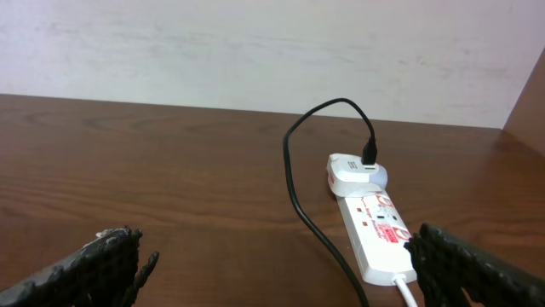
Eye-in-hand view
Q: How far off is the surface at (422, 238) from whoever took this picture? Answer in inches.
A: Roughly 3.4 in.
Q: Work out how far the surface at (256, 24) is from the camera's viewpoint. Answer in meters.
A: 0.533 m, roughly.
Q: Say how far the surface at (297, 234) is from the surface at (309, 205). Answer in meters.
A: About 0.054 m.
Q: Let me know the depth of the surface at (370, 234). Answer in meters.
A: About 0.294 m from the camera.
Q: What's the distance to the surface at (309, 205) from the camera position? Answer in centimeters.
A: The surface at (309, 205) sits about 35.6 cm away.
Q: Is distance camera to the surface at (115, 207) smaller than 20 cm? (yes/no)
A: no
